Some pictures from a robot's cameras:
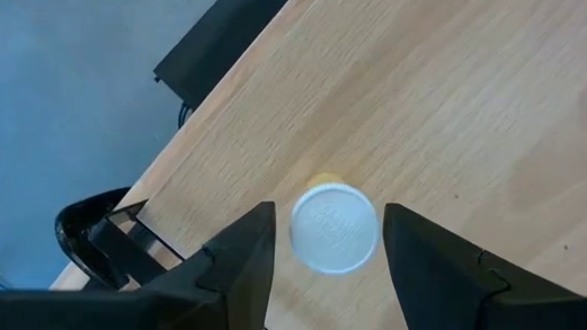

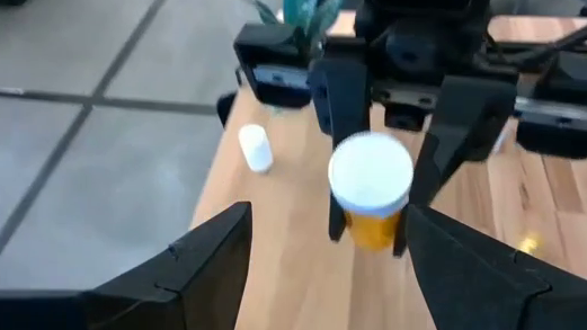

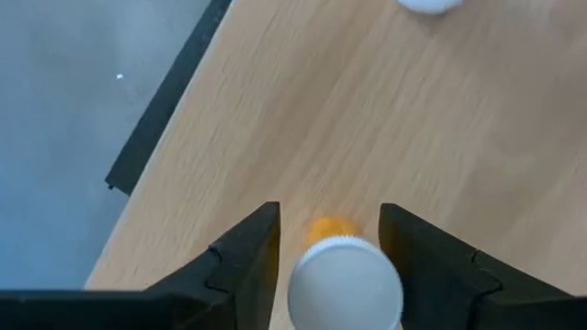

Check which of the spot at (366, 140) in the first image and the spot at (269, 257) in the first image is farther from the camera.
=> The spot at (366, 140) in the first image
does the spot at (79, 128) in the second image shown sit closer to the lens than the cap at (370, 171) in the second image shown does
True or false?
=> False
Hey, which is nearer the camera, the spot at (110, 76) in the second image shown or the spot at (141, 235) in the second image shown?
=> The spot at (141, 235) in the second image shown
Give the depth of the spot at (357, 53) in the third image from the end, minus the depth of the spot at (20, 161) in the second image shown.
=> -173.0 cm
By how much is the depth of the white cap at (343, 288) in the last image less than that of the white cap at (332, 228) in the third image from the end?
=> 2.7 cm
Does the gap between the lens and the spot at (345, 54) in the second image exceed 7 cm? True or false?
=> True
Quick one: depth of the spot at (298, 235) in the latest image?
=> Roughly 14.2 cm
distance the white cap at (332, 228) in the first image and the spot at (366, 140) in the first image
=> Roughly 6.7 cm
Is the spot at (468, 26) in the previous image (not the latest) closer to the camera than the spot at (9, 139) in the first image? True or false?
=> True
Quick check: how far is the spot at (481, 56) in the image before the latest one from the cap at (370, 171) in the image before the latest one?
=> Roughly 10.2 cm
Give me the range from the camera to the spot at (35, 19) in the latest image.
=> Roughly 119.5 cm
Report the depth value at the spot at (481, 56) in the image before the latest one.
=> Roughly 17.0 cm
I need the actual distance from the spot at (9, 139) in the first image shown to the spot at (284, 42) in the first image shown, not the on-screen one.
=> Roughly 82.3 cm
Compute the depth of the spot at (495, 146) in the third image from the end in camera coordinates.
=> Roughly 15.8 cm
